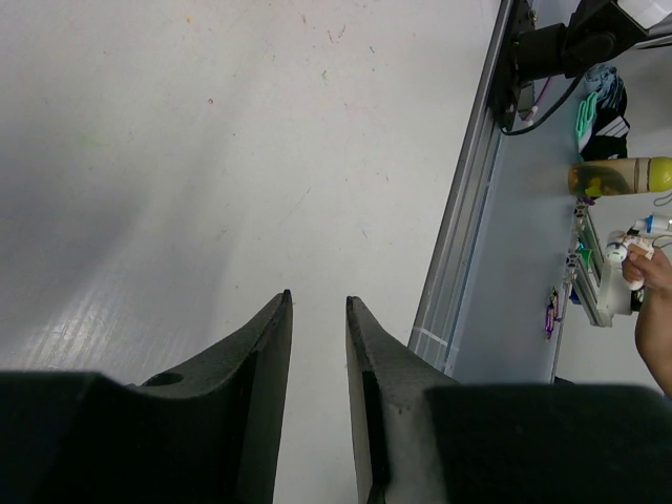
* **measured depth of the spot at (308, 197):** 29.9 cm
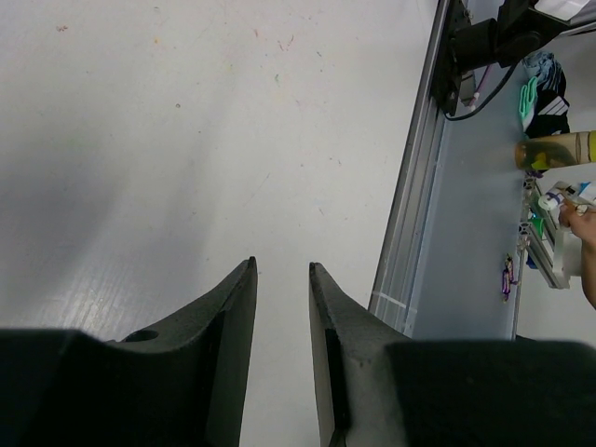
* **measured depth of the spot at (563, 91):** 89.6 cm
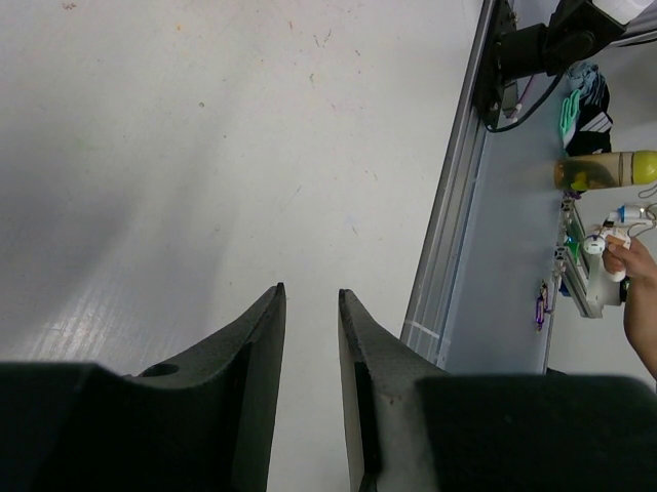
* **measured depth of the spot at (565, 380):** 3.4 cm
